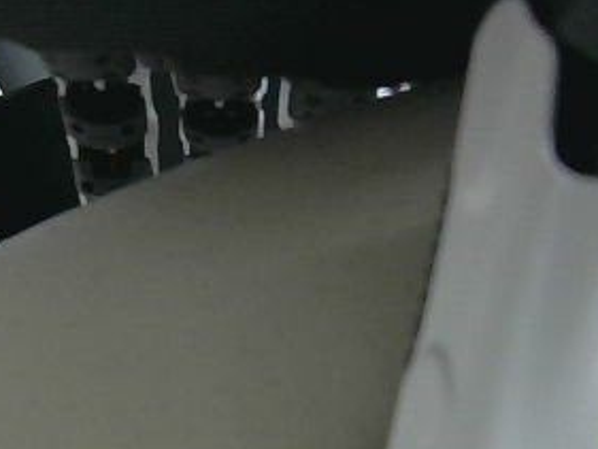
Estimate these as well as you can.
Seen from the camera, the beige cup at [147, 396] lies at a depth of 0.114 m.
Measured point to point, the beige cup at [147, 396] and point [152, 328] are 0.008 m apart.
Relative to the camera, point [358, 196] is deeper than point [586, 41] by 0.029 m.
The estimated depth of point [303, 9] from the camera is 0.095 m.
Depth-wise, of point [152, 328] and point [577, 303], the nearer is point [577, 303].
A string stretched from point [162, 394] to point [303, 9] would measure 0.047 m.
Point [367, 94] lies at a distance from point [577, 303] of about 0.050 m.
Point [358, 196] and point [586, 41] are 0.034 m apart.
